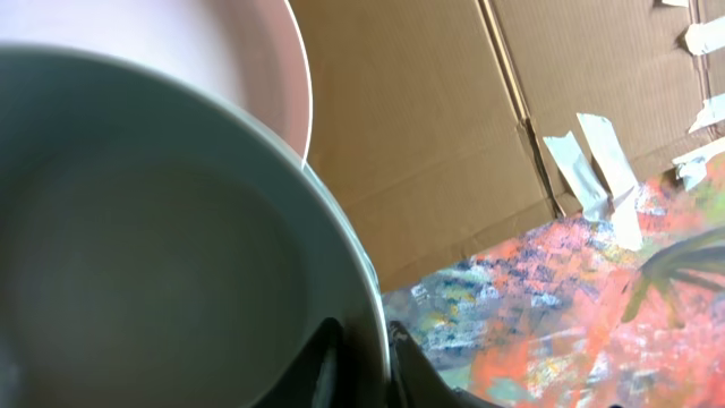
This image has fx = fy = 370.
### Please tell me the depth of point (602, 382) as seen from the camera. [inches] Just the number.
36.0

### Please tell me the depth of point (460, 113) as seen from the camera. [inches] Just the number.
25.5

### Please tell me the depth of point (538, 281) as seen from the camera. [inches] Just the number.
31.6

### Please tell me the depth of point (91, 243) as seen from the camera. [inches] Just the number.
4.9

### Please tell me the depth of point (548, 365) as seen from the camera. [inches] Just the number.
35.0

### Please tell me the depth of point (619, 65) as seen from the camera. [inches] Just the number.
24.6

